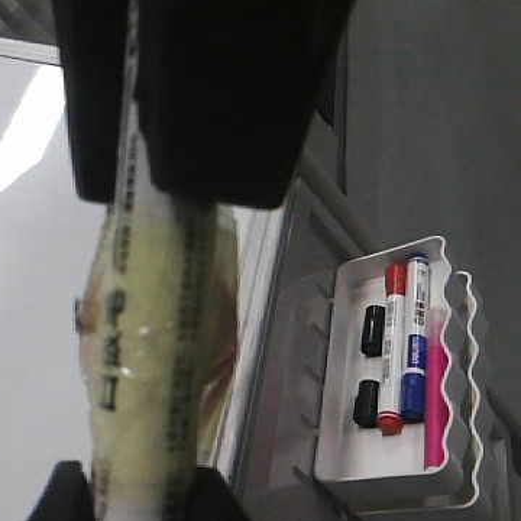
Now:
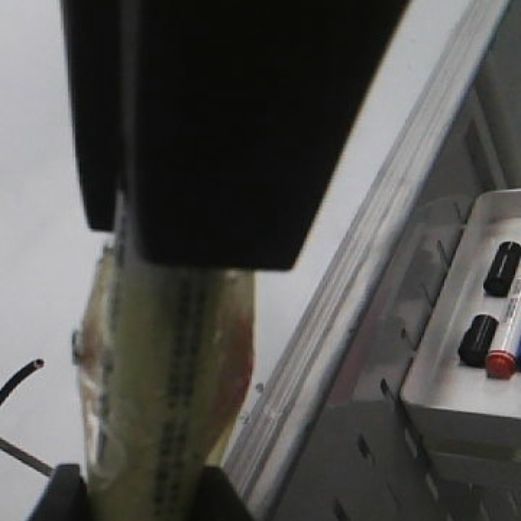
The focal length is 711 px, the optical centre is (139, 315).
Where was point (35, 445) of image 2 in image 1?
out of view
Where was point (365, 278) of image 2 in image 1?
[235, 421]
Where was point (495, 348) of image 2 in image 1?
[382, 409]
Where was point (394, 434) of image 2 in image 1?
[320, 511]
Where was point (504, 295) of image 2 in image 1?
[379, 357]
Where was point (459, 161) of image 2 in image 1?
[311, 247]
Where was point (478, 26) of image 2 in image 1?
hidden
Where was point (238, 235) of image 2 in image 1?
moved
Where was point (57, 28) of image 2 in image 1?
out of view
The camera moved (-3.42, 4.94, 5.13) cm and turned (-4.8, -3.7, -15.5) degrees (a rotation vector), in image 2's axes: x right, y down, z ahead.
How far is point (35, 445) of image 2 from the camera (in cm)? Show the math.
In image 1: out of view, so can't triangulate
Estimated depth ≈ 22.8 cm
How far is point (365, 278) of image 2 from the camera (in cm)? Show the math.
In image 1: (235, 421)
Lens distortion: small
Without the rotation = (235, 421) rotated by (4.8, 3.7, 15.5) degrees = (256, 390)
Shift in y = 390 - 278 = 112 px
Pixels from centre = 390 - 315 = 75 px
Depth = (focal length * move down - pixels from centre * move ahead) / shift = (711 * 4.94 - 75 * 5.13) / 112 = (3512.34 - 384.75) / 112 = 3127.59 / 112 = 27.9 cm
